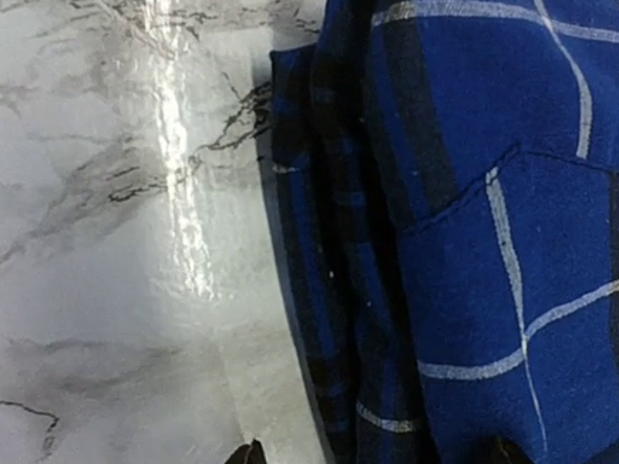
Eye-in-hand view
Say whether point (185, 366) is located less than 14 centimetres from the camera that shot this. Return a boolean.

True

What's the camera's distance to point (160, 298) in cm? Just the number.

10.1

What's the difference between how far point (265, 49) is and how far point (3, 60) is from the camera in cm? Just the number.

2.0

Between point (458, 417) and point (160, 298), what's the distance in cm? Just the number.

6.7

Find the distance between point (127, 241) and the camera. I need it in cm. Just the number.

9.7

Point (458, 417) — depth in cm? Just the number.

8.8

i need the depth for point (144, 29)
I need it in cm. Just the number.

9.4

